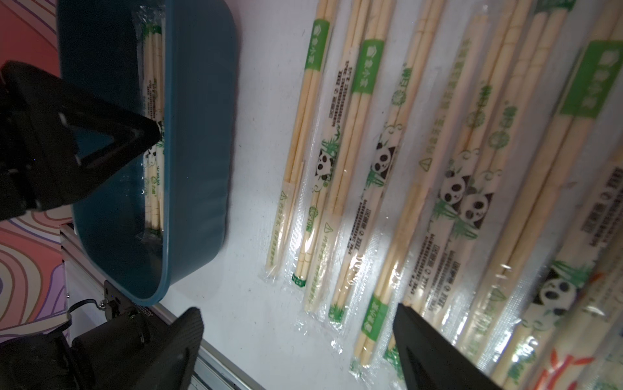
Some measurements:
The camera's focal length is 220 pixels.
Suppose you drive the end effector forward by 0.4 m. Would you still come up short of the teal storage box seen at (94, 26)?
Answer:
nope
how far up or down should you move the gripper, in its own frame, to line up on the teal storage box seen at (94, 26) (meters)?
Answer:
up by 0.129 m
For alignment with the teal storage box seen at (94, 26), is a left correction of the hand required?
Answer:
yep
